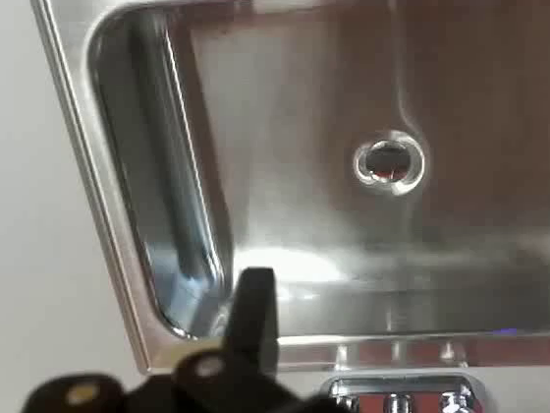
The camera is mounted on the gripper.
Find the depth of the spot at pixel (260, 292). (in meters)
0.143
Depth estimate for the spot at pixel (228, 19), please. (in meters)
0.564
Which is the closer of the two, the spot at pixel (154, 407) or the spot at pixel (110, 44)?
spot at pixel (154, 407)
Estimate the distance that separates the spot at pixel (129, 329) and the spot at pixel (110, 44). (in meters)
0.244
